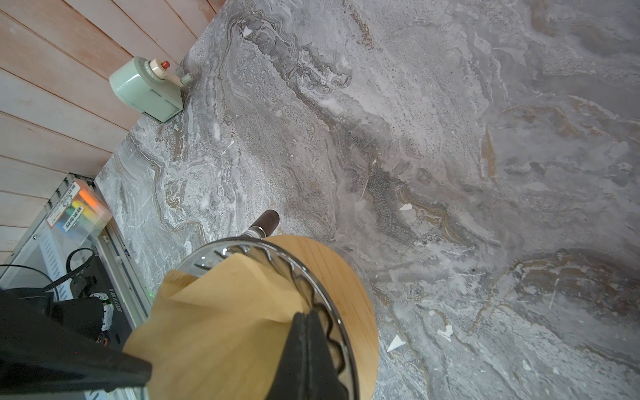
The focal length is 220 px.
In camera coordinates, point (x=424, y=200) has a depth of 246 mm.
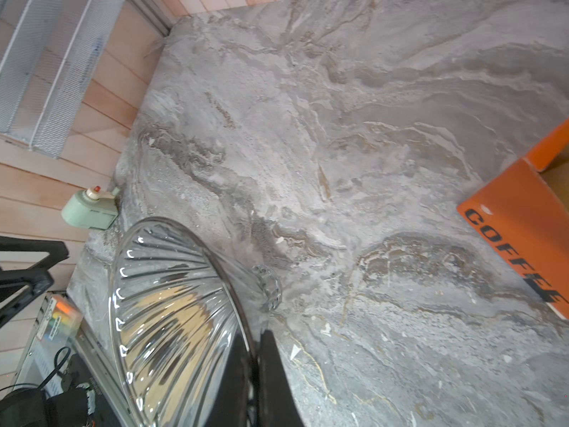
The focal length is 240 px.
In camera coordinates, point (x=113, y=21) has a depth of 421 mm.
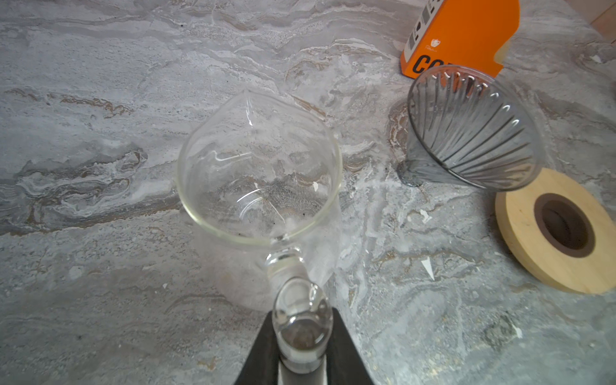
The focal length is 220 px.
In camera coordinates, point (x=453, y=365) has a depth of 184 mm.
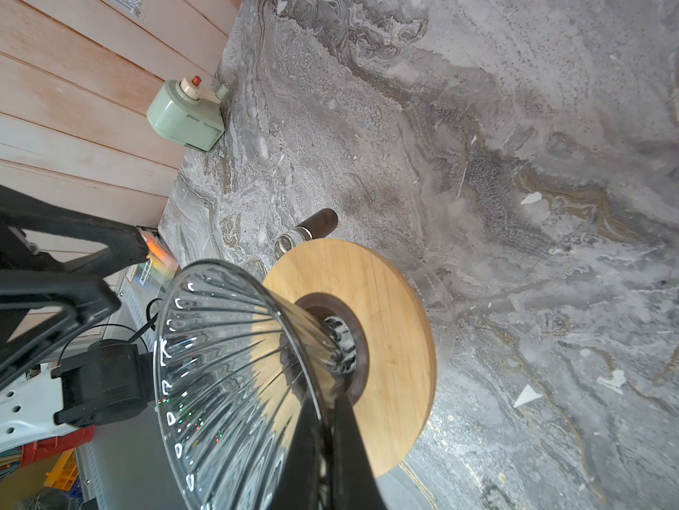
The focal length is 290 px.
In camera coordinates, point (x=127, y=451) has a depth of 533 mm.
